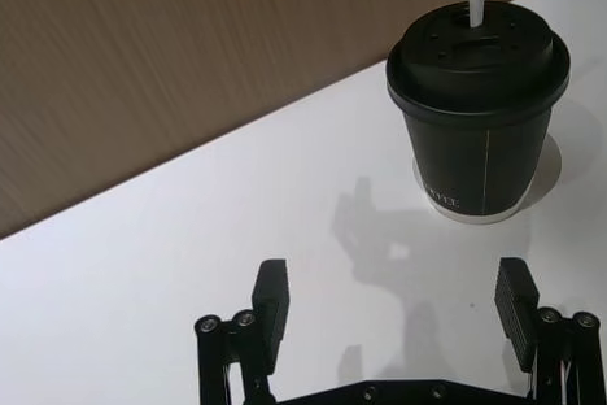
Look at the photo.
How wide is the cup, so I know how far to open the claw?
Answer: About 9.0 centimetres
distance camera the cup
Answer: About 23.3 centimetres
